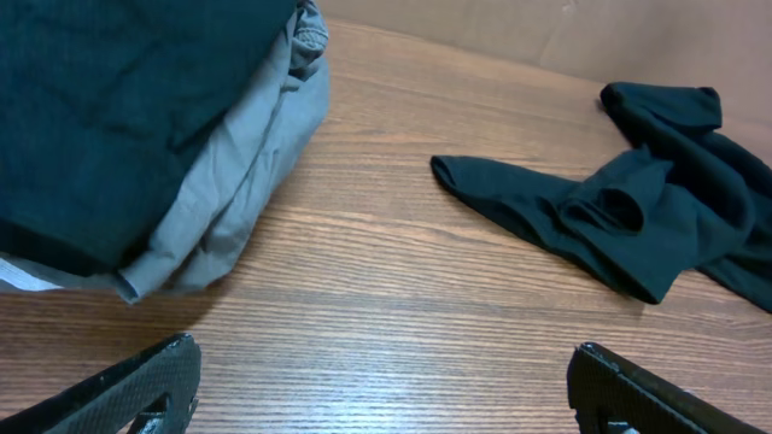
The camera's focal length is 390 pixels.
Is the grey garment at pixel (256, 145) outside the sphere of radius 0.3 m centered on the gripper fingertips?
no
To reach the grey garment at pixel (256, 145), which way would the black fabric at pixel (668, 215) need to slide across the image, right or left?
left
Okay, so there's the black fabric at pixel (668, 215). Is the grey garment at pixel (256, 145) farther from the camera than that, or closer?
closer
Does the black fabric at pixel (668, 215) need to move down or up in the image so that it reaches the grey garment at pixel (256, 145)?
up
